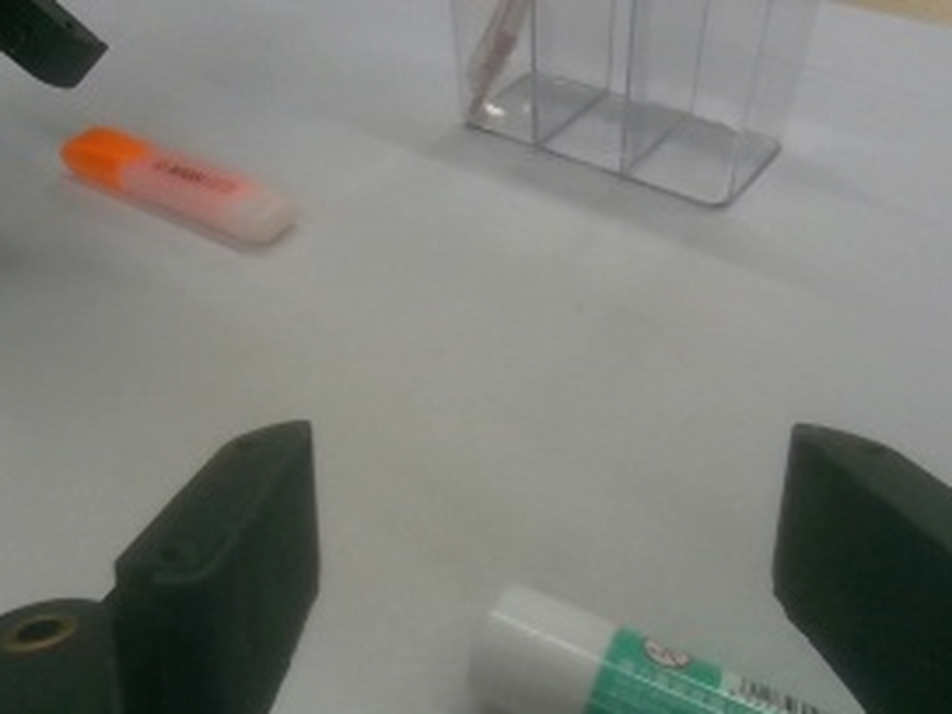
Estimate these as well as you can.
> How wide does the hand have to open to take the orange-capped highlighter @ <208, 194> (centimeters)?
Something like 2.3 centimeters.
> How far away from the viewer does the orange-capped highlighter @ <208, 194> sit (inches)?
I'd estimate 11.5 inches.
